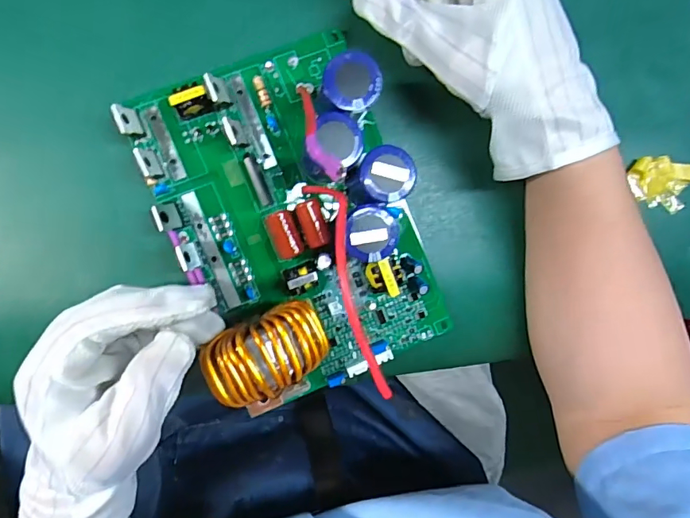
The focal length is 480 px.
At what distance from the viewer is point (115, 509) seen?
0.835 ft

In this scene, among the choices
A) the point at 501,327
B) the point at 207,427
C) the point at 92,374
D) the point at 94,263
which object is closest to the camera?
the point at 92,374

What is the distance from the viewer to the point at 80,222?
0.274 meters

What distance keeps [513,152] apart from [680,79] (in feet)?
0.550

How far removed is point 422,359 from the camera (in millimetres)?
323

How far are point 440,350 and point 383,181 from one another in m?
0.139

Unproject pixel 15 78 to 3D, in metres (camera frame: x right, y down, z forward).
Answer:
(-0.185, -0.102, 0.267)

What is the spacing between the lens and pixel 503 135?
0.251m

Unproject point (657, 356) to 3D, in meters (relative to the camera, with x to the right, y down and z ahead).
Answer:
(0.183, 0.057, 0.279)

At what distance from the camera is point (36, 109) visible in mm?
269

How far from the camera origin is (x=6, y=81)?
0.874ft

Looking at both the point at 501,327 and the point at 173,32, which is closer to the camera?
the point at 173,32

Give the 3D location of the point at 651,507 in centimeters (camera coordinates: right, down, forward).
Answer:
(15.8, 12.8, 24.5)

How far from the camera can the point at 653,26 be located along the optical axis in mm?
317

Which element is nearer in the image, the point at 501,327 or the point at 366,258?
the point at 366,258

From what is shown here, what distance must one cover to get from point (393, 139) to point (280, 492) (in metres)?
0.266

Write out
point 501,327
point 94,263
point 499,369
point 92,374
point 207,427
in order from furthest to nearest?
point 499,369
point 207,427
point 501,327
point 94,263
point 92,374

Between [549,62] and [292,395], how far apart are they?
0.229m

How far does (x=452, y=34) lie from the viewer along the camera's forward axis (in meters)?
0.233

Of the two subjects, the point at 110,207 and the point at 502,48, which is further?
the point at 110,207

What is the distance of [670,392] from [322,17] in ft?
1.022

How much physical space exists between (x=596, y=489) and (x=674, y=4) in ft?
1.022

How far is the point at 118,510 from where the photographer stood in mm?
257
